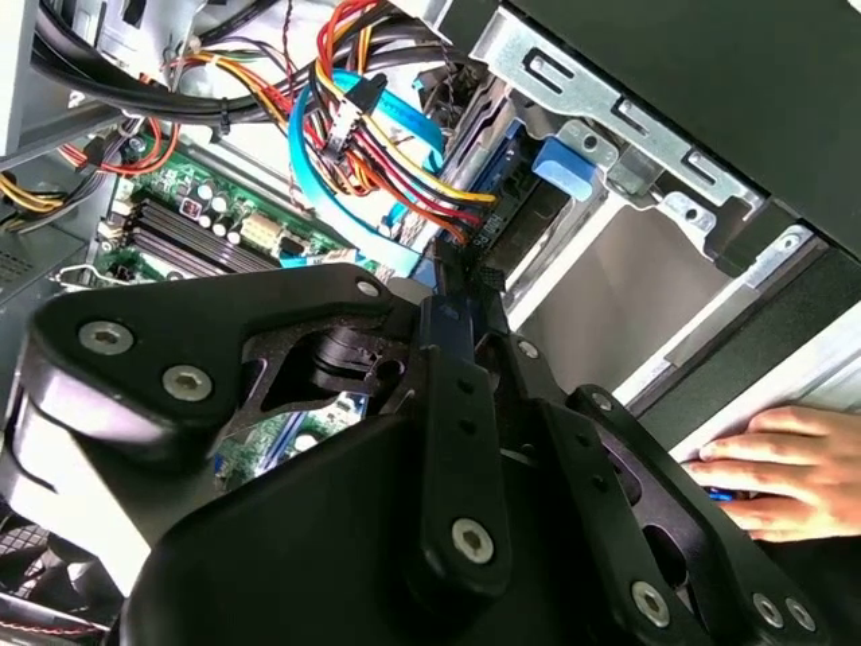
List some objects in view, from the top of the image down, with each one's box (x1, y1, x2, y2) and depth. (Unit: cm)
black cable: [34, 5, 447, 127], 18.2 cm
metal drive bracket: [471, 8, 763, 211], 12.0 cm
multicolored wire bundle: [0, 118, 179, 234], 27.2 cm
blue plastic latch: [533, 139, 596, 201], 14.0 cm
green circuit board: [126, 152, 344, 256], 30.4 cm
green circuit board: [217, 413, 291, 490], 42.8 cm

